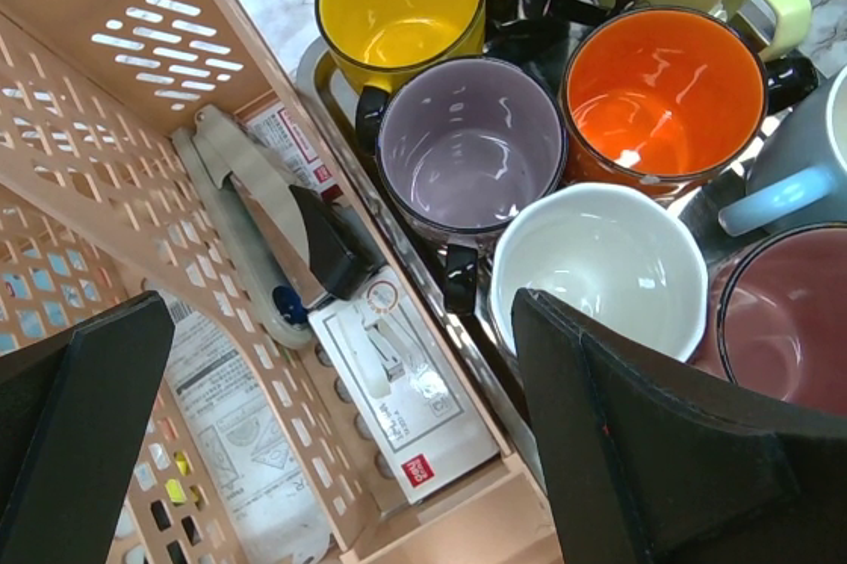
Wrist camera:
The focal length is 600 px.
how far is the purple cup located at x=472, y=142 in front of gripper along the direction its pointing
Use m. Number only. 0.185
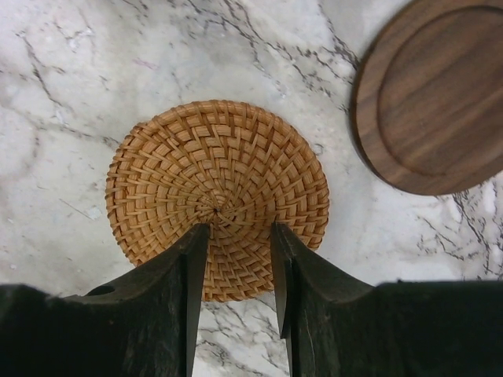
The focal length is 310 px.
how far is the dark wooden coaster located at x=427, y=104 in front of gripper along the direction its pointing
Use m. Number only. 0.031
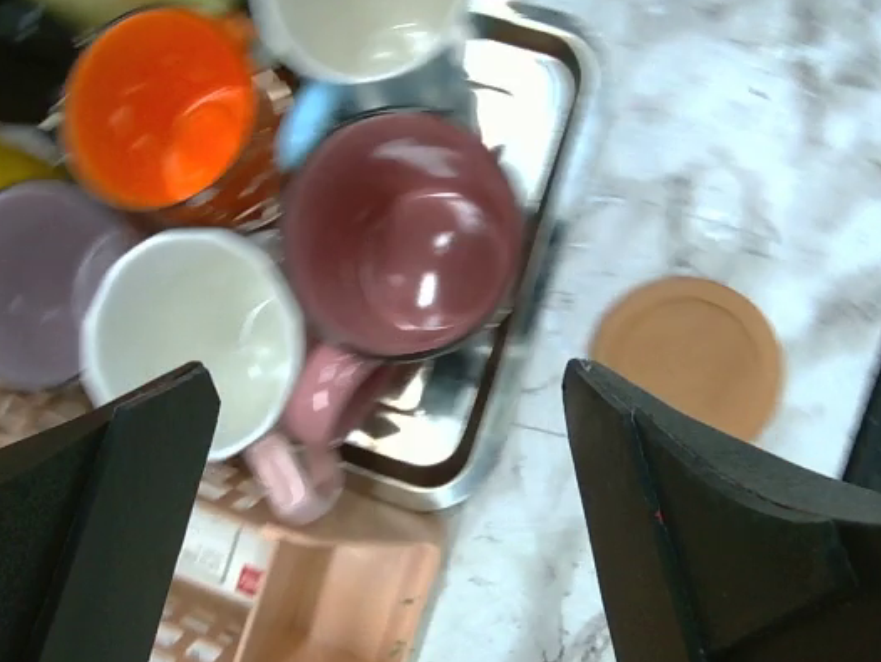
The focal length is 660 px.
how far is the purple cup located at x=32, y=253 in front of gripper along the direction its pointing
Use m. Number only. 0.137
